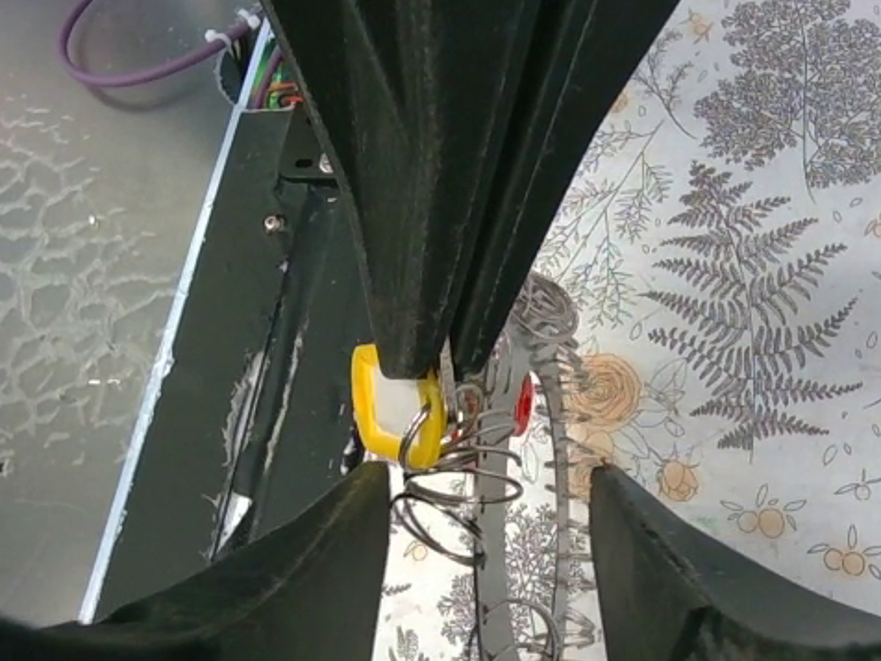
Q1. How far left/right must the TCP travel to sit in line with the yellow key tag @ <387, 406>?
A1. 1.6 centimeters left

